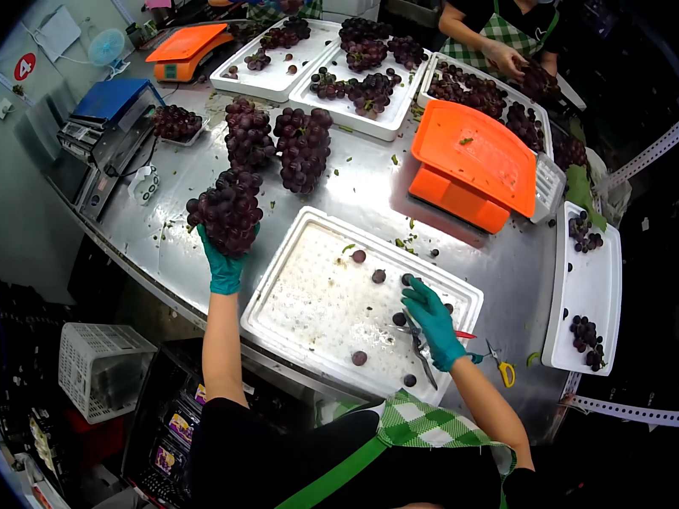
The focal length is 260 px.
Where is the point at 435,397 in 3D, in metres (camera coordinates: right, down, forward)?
(0.192, 0.284, 0.439)

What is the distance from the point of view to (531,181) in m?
0.477

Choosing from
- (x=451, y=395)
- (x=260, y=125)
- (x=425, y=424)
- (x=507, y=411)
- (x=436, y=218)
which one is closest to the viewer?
(x=425, y=424)

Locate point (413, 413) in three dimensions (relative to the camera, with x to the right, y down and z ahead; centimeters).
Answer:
(8.2, 17.5, 24.0)

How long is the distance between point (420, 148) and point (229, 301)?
471 millimetres

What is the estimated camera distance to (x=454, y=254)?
55.3 centimetres

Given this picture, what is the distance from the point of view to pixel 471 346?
1.632ft

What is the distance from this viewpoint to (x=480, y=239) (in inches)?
22.34

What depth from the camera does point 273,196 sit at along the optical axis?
1.904ft

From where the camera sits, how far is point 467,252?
556mm

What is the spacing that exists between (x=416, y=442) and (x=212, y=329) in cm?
34.7

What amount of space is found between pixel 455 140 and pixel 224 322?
1.909 ft

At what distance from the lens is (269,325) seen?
1.614ft

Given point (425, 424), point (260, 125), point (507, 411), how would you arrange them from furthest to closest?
1. point (260, 125)
2. point (507, 411)
3. point (425, 424)

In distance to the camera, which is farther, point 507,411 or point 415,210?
point 415,210

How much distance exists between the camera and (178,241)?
0.554 meters

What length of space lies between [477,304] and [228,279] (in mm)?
494

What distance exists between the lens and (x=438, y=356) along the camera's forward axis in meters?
0.328

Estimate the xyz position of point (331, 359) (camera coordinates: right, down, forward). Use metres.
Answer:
(-0.016, 0.205, 0.480)

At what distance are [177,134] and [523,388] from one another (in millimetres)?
1175

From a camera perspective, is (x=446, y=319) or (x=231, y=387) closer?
(x=231, y=387)

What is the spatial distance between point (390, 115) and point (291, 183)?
1.147 ft

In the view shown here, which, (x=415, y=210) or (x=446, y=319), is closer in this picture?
(x=446, y=319)
